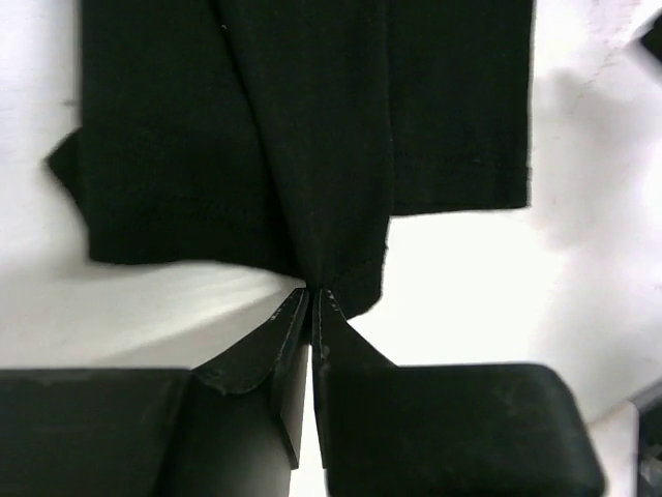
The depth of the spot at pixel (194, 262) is 0.142 m.
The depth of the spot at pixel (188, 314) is 0.147 m.
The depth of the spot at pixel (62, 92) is 0.121 m.
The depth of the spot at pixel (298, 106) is 0.143 m.
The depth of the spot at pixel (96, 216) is 0.120 m.
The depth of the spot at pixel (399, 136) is 0.168 m.
